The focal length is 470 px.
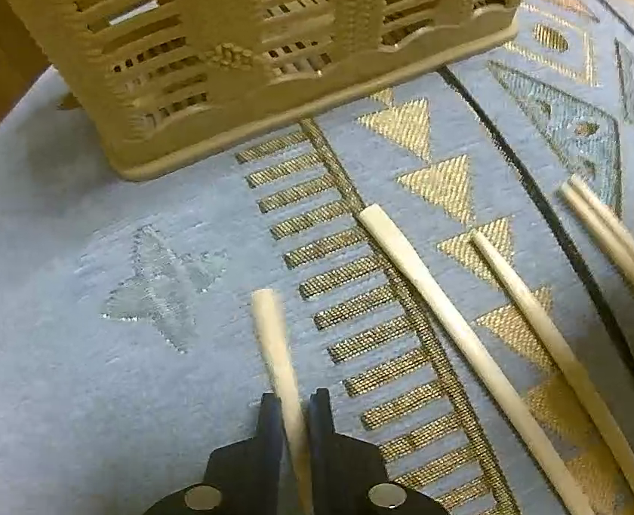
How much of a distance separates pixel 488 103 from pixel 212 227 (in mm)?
115

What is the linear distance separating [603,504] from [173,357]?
0.146 m

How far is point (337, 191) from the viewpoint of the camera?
0.503ft

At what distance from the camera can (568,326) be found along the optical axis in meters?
0.134

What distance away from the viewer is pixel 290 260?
14.5cm

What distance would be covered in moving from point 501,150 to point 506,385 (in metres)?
0.084

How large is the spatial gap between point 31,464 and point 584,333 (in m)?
0.188

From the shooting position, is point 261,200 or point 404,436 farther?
point 261,200

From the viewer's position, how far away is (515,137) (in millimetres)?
161

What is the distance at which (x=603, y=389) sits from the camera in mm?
126

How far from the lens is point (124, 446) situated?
124mm

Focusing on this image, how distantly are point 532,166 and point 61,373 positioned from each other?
0.590 feet

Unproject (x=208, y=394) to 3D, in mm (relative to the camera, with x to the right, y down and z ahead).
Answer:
(-32, 40, 130)

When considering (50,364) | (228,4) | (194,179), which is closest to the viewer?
(228,4)

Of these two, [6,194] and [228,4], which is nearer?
[228,4]

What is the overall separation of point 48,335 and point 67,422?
0.031 metres

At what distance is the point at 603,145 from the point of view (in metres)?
0.161

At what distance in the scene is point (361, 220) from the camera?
0.488 feet

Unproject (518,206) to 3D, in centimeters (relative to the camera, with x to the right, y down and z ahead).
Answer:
(7.0, -1.8, 15.0)

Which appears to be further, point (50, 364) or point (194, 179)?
point (194, 179)

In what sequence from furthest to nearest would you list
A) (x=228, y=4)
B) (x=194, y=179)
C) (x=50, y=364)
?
(x=194, y=179) → (x=50, y=364) → (x=228, y=4)

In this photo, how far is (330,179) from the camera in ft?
0.509

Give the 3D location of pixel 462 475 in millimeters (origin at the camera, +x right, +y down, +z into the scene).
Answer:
(43, 62, 119)
